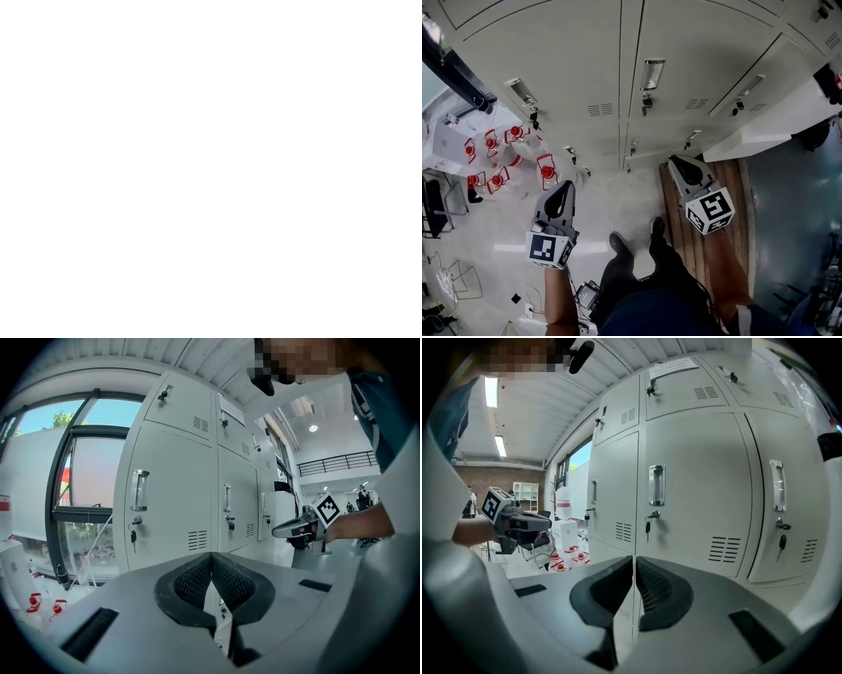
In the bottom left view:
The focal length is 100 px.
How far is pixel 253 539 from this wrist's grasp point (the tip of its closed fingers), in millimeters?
472

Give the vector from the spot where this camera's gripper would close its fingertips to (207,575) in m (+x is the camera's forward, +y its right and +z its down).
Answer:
(-0.018, -0.011, 0.021)

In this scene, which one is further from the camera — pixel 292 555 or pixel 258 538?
pixel 292 555

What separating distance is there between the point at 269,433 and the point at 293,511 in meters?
4.50

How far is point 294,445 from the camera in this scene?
4767 millimetres

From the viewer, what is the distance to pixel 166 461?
271 millimetres

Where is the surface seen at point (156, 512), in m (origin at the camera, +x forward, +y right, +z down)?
(0.251, -0.146, 0.021)

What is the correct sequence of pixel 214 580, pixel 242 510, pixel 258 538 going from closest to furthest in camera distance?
pixel 214 580, pixel 242 510, pixel 258 538

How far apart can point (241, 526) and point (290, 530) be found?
0.24 meters

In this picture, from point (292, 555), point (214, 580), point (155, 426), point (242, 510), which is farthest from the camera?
point (292, 555)

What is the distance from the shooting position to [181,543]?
28.6 centimetres

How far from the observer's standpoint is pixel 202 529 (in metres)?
0.33

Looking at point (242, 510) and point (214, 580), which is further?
point (242, 510)

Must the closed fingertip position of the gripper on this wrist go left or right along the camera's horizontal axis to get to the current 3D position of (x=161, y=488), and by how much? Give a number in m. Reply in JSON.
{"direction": "left", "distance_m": 0.145}

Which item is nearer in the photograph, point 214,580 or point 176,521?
point 214,580

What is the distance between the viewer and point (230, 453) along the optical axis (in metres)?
0.43

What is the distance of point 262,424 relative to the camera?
205.4cm

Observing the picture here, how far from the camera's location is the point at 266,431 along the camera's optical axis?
2057mm

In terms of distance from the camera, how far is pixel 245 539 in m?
0.46

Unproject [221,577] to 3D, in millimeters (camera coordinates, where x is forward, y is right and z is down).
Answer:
(84, 10, 70)

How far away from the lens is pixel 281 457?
3692 millimetres

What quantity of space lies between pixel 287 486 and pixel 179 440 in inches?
35.27

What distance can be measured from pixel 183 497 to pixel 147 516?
118 millimetres

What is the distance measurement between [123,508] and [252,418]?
2.22 metres

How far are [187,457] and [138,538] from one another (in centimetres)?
28.7

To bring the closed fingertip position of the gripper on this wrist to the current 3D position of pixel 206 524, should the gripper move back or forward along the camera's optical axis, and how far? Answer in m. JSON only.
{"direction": "forward", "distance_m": 0.230}

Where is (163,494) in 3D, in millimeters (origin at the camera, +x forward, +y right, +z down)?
(264, -133, -30)
